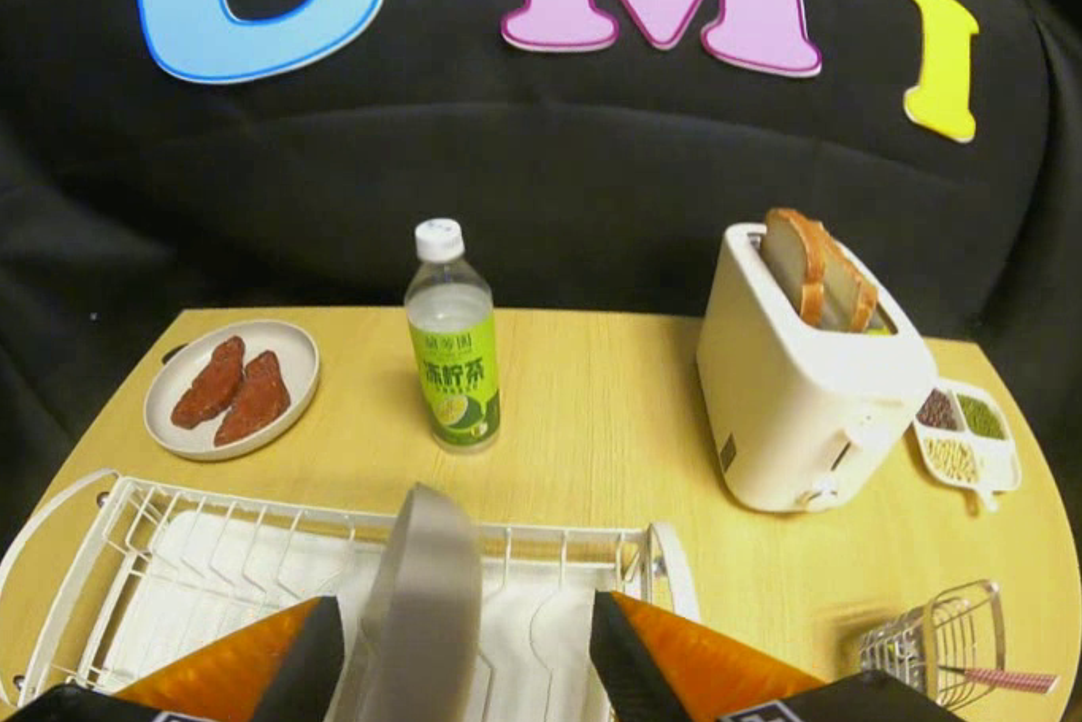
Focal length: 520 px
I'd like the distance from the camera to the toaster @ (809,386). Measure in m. 0.257
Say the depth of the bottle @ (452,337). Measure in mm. 331
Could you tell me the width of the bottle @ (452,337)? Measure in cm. 5.6
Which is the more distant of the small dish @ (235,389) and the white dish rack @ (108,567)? small dish
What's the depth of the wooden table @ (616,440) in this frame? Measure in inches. 16.8
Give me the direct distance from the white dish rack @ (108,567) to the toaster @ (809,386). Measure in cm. 55.2
